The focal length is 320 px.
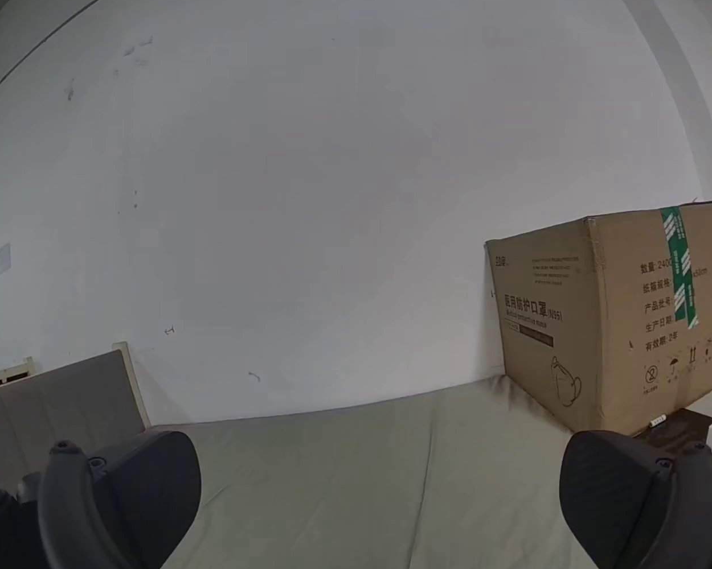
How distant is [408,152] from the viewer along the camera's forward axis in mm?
1103

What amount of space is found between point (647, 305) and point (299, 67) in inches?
54.88

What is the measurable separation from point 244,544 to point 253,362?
74.1cm

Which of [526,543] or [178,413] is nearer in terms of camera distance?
[526,543]

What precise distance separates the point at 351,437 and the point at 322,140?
1.015 m

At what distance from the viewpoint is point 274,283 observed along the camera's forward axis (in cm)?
114.3

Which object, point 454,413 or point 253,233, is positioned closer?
point 454,413

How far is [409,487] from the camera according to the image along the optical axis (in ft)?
1.920

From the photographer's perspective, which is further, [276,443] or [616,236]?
[276,443]

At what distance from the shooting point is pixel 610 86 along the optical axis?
1.013 m

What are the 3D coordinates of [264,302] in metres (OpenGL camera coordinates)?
(-0.335, -0.067, -1.147)

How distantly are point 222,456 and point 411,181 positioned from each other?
3.635 feet

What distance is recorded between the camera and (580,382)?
1.918ft

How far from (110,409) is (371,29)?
6.094 ft

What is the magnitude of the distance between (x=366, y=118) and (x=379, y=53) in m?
0.317

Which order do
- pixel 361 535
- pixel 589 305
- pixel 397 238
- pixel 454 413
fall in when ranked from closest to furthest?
pixel 361 535, pixel 589 305, pixel 454 413, pixel 397 238

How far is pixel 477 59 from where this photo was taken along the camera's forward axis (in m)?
1.065

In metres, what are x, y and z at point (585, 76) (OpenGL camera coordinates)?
(1.035, 0.965, -1.024)

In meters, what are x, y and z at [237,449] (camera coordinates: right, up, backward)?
(-0.376, -0.513, -0.888)

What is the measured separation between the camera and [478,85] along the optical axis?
1072mm

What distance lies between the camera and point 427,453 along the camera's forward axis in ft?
2.315

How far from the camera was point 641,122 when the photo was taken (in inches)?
39.91

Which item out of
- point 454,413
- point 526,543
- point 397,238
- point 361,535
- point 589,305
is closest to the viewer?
point 526,543
